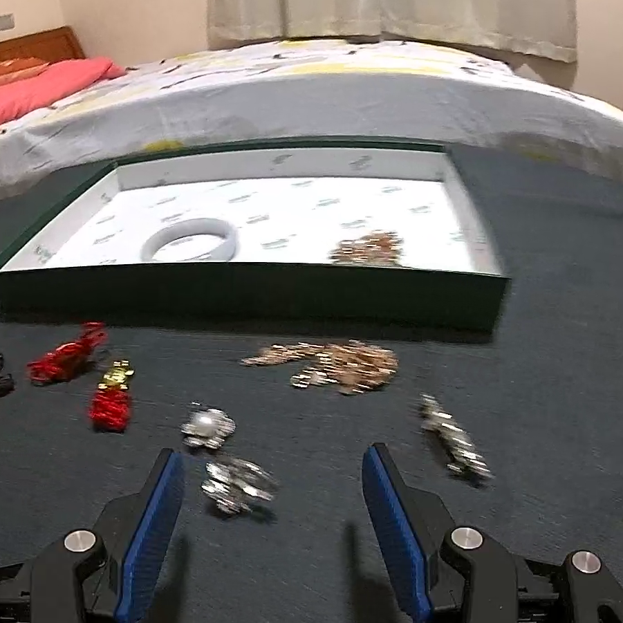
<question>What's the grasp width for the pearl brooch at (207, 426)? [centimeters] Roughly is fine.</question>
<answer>2 centimeters</answer>
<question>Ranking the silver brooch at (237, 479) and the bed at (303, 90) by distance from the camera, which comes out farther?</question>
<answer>the bed</answer>
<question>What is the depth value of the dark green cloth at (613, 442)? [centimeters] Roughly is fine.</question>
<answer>14 centimeters</answer>
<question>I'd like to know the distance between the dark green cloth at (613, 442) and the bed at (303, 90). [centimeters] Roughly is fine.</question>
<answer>57 centimeters</answer>
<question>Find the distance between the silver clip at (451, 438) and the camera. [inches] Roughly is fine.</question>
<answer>6 inches</answer>
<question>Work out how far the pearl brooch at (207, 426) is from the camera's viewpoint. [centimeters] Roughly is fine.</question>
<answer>17 centimeters</answer>
